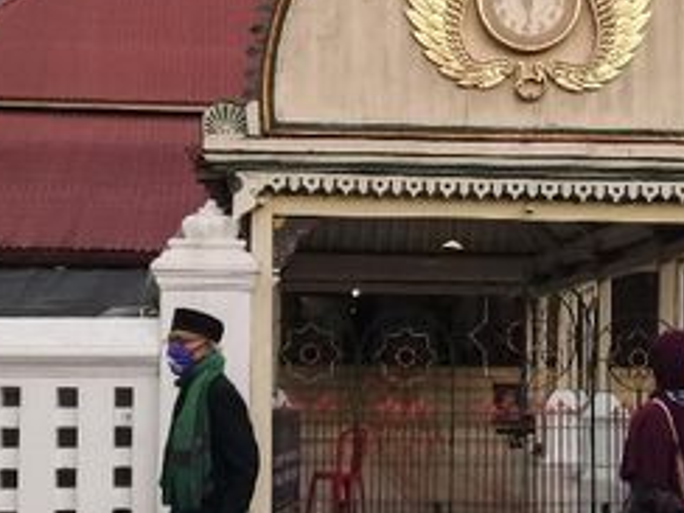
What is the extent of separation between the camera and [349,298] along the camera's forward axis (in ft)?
81.1

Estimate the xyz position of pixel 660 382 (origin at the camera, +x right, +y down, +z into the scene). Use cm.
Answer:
(119, 47, 551)

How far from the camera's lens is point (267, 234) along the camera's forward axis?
11758 millimetres

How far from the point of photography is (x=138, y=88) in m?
23.5

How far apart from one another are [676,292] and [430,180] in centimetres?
551

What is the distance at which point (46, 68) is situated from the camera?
2360cm

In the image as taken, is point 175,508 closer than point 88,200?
Yes

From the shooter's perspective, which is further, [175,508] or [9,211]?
[9,211]

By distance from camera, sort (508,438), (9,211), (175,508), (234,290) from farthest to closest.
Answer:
(9,211) > (508,438) > (234,290) > (175,508)

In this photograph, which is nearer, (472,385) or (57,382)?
(57,382)

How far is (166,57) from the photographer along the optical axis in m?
24.2

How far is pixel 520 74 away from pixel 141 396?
12.8 ft

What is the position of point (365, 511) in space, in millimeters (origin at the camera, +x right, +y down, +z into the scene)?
(238, 2529, 14779)

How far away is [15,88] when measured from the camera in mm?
23159

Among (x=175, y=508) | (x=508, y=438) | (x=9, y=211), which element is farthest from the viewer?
(x=9, y=211)

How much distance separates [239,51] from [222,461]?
62.7ft

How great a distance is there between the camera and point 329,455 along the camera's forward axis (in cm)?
1670

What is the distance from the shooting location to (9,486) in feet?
38.4

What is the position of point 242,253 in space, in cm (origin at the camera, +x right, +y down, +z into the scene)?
(-76, -2, 1156)

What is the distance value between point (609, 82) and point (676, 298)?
16.1 ft

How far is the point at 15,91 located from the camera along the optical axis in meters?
23.1

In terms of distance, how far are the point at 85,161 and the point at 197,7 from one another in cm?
479

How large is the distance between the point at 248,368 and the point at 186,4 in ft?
49.7
